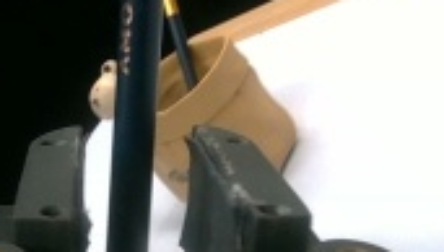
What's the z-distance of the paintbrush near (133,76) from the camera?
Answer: 8.4 cm
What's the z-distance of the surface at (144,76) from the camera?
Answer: 8.4 cm
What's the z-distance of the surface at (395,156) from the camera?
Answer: 28.7 cm
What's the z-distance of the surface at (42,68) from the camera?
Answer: 119.7 cm
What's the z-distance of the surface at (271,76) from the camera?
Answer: 43.5 cm
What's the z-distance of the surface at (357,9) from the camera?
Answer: 43.0 cm
